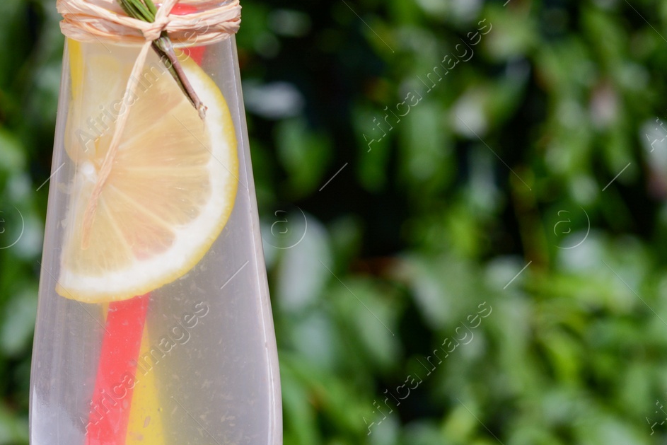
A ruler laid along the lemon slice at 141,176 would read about 0.060 metres.
